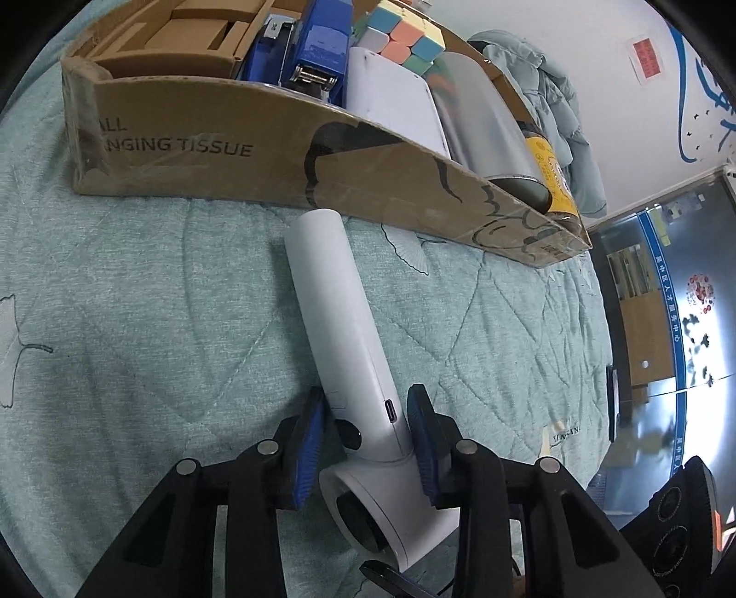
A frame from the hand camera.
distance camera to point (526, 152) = 14.2 centimeters.
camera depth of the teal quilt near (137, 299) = 9.0 centimeters.
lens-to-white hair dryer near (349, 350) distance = 10.8 centimeters.
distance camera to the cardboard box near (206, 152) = 8.5 centimeters.
